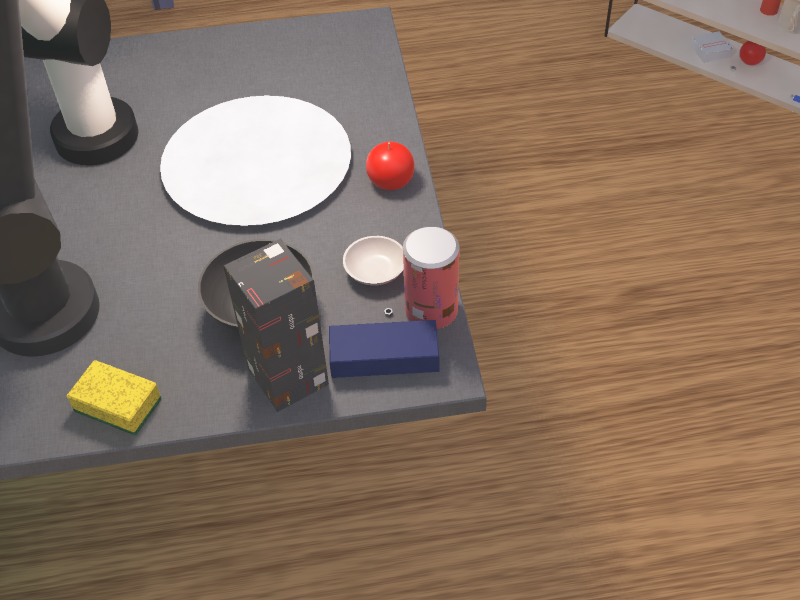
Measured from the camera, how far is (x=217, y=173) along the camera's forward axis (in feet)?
4.808

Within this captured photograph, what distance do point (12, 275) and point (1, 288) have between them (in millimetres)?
60

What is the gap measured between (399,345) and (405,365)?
0.081 feet

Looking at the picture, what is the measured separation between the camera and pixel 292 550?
1.806m

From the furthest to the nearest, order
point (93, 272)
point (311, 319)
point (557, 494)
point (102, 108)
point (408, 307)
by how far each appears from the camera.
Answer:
1. point (557, 494)
2. point (102, 108)
3. point (93, 272)
4. point (408, 307)
5. point (311, 319)

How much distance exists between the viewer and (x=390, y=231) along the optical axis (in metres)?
1.389

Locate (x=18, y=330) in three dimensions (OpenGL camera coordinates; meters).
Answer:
(-0.461, -0.037, -1.253)

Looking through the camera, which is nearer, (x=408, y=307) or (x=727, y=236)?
(x=408, y=307)

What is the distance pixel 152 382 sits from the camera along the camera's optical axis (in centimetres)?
120.0

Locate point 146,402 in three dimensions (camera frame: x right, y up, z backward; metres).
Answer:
(-0.291, -0.118, -1.192)

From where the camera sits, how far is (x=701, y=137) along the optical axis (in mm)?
2456

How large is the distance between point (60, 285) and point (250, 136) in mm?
390

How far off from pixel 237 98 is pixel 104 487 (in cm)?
78.1

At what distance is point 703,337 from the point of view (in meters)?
2.076

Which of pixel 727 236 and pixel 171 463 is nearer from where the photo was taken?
pixel 171 463

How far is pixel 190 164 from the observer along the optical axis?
4.830ft

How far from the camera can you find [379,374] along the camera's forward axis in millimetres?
1235
